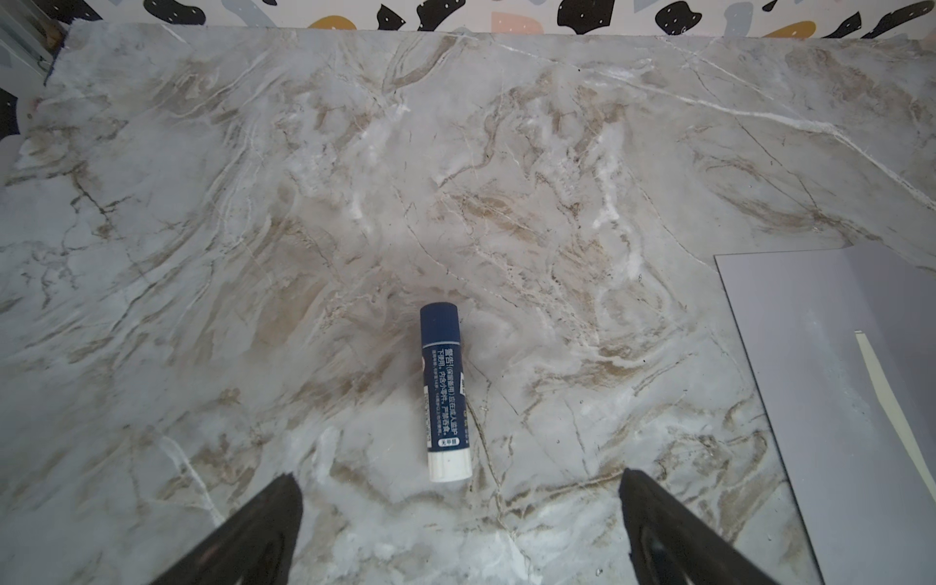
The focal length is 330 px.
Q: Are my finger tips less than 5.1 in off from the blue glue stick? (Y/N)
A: Y.
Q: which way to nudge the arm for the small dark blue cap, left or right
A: Left.
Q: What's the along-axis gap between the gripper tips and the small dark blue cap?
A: Approximately 4.8 in.
